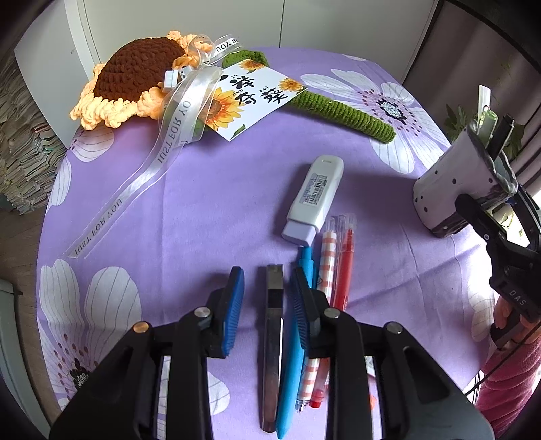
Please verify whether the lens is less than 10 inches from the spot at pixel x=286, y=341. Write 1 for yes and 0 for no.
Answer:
1
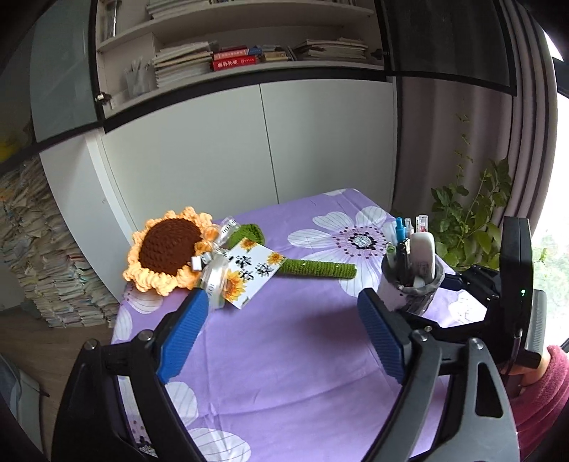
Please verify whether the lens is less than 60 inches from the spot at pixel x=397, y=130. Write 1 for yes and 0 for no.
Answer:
1
